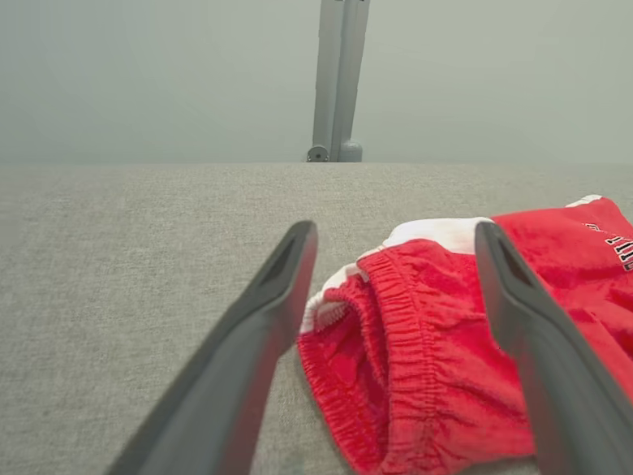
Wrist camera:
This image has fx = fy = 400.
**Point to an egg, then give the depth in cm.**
I don't see an egg.

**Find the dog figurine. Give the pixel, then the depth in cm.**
No dog figurine in view, so I can't say.

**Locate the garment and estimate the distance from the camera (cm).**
422,372, 15 cm

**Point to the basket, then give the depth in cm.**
I can't spot any basket.

